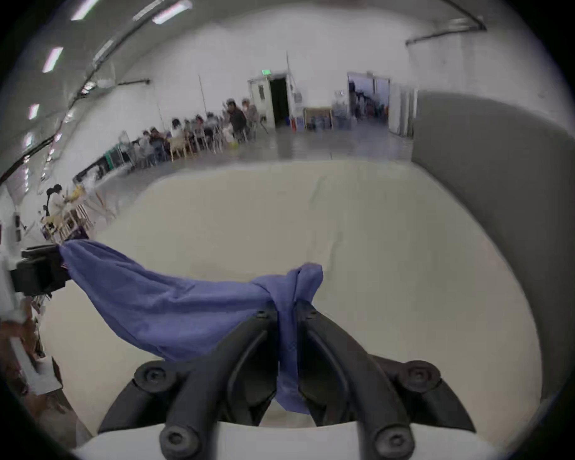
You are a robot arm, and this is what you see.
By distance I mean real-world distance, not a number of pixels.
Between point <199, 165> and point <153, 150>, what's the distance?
Measured in 3D, the distance from point <199, 165> to point <153, 150> is 285.5 centimetres.
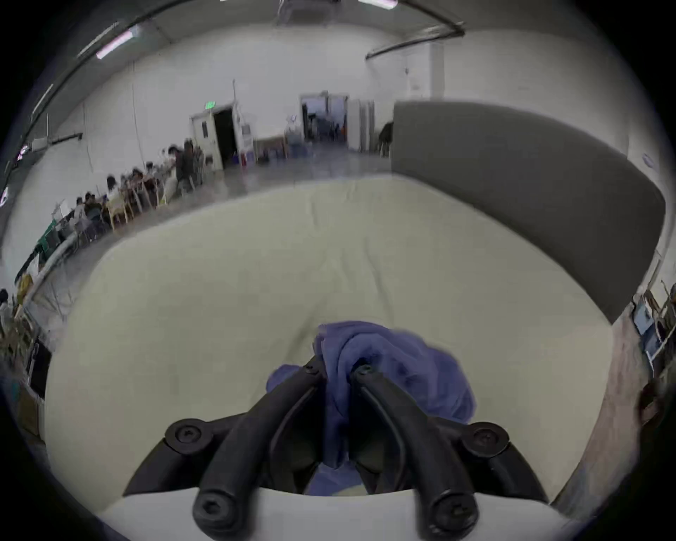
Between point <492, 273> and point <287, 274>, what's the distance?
Measured in 3D, the distance from point <492, 273> to point <287, 274> is 50.9 centimetres.
